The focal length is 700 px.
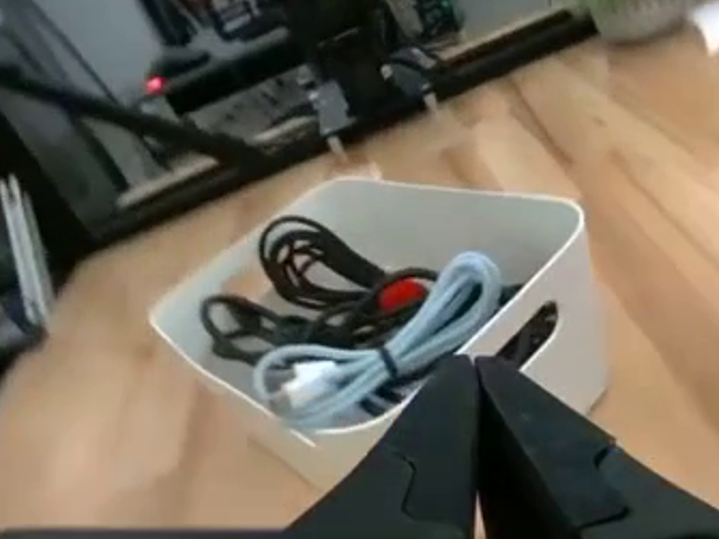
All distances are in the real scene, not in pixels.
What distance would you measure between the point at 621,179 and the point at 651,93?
0.444ft

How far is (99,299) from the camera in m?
0.644

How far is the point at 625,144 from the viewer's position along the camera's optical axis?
1.557 ft

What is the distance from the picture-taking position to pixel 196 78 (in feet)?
3.741

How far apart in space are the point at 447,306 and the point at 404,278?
0.184 ft

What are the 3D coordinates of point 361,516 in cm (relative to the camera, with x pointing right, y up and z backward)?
(0.0, -2.1, -5.9)

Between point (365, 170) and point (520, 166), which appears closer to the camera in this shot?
point (520, 166)

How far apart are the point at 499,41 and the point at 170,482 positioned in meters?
0.579

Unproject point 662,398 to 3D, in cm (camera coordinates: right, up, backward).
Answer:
(12.6, -5.4, -27.8)

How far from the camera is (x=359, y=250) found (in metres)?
0.413

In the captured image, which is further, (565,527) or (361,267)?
(361,267)

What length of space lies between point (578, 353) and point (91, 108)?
1.951 ft

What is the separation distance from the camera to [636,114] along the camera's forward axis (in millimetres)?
506

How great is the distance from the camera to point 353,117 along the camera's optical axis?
0.724m

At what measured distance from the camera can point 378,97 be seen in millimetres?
718

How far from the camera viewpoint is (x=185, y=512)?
1.138 ft

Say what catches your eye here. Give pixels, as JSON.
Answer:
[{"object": "pale blue-grey cable", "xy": [402, 342]}, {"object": "red band", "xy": [402, 293]}, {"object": "black cable", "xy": [301, 269]}]

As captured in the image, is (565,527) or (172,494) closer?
(565,527)
